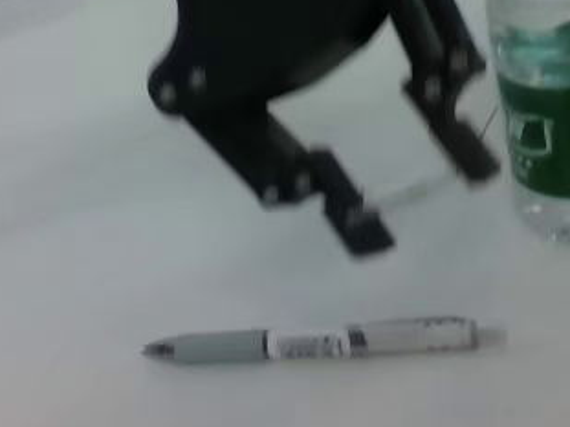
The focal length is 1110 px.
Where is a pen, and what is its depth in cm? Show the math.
Location: (438, 332)
Opposite edges: (143, 353), (476, 332)
Span in pixels = sqrt((476 - 143)^2 + (353 - 332)^2) = 334 px
Real span ≈ 13.8 cm
Distance from the camera = focal length * real span / span in pixels = 1110 * 13.8 / 334 = 45.9 cm
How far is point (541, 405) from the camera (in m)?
0.40
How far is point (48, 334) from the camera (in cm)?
49.2
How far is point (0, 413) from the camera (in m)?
0.46
